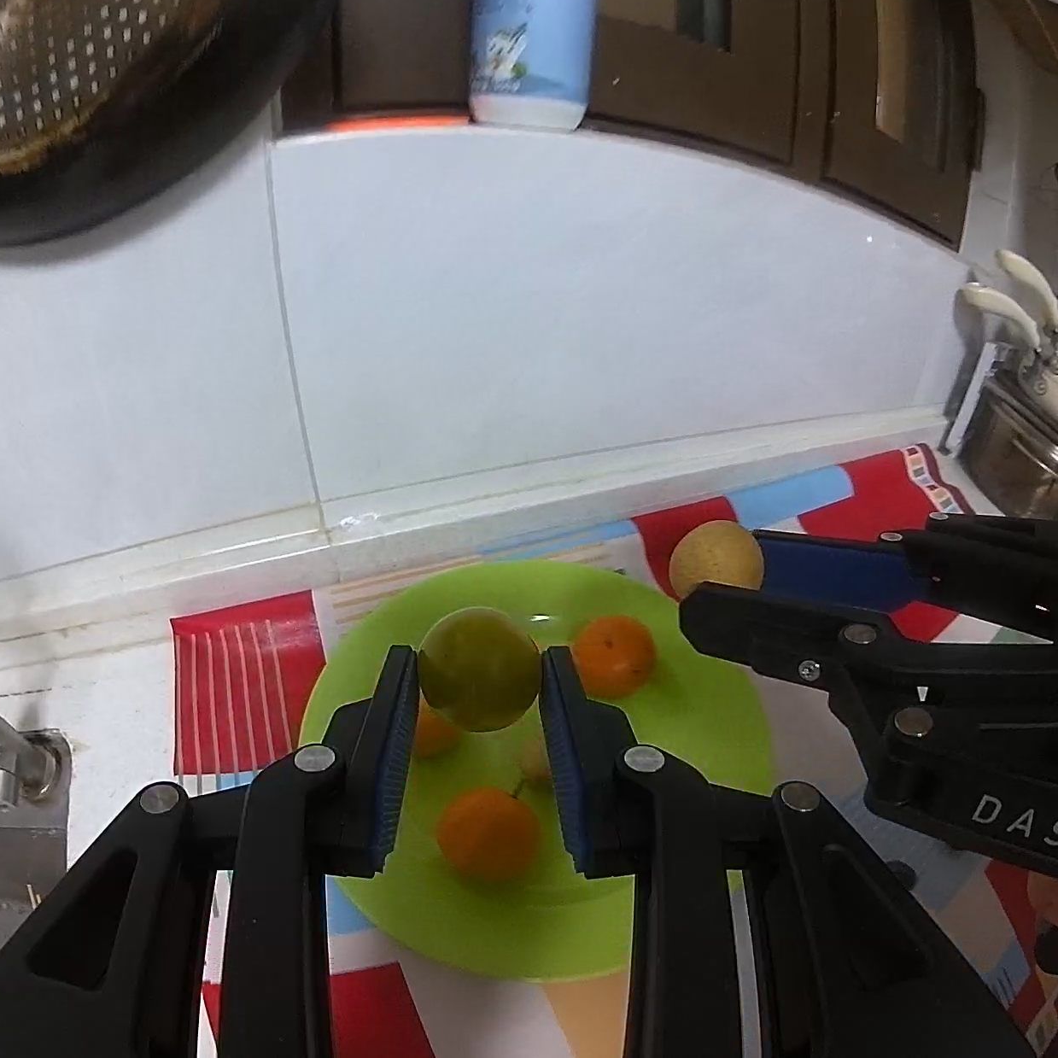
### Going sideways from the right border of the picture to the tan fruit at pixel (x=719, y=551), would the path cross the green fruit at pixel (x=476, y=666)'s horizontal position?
no

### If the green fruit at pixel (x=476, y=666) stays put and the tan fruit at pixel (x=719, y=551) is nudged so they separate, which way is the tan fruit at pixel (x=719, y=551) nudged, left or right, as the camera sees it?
right

